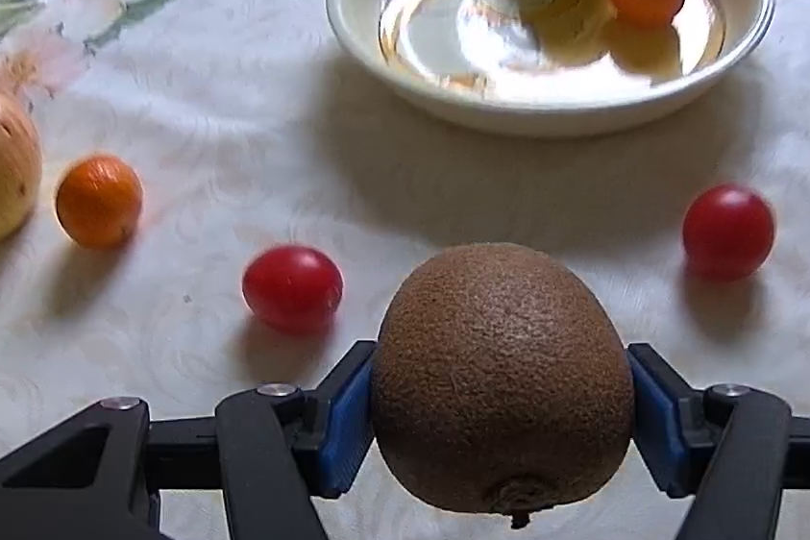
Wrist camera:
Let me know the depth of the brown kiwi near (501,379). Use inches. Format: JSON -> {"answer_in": 4.1}
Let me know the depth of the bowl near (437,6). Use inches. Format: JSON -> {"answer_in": 13.2}
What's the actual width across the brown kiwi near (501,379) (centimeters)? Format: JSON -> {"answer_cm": 4.3}
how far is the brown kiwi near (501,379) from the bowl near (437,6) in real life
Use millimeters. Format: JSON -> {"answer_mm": 260}
